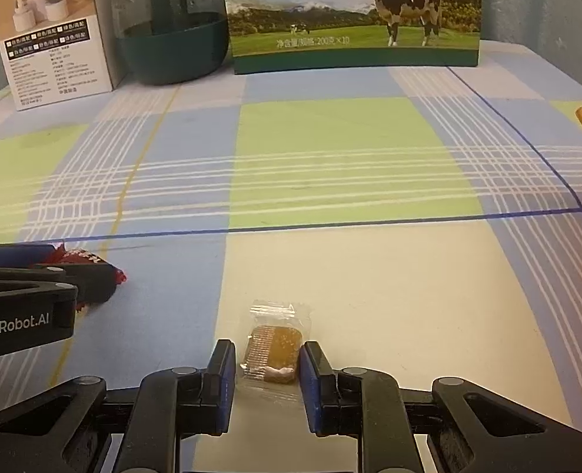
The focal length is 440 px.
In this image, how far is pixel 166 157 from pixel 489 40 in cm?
54.6

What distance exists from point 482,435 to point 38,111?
0.523 metres

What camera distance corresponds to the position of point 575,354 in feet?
0.527

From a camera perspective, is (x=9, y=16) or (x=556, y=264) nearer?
(x=556, y=264)

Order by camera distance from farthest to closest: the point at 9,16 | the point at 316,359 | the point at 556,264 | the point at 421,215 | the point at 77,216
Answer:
the point at 9,16 → the point at 77,216 → the point at 421,215 → the point at 556,264 → the point at 316,359

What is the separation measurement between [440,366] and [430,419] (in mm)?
88

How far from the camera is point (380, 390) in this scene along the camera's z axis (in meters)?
0.086

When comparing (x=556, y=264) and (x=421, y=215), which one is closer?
(x=556, y=264)

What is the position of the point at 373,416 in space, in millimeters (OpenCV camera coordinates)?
(15, 33, 75)

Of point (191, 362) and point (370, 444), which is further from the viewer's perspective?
point (191, 362)

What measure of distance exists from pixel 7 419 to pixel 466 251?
0.689 ft

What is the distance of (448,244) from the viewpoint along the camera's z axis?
0.724ft

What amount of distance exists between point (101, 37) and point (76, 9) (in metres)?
0.044

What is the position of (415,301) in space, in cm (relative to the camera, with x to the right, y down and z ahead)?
(5.7, 2.9, 19.3)

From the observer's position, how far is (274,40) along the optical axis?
42.2 cm

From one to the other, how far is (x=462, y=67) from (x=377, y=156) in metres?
0.238

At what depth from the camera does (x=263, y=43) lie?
423mm

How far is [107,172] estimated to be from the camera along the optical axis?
0.298m

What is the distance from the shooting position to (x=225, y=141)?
1.053ft

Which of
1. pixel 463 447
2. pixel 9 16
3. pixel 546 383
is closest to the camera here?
pixel 463 447

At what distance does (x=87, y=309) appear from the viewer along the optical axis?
0.199 meters

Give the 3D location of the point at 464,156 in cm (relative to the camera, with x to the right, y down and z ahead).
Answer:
(12.0, -5.6, 28.6)

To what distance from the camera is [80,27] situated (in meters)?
0.400
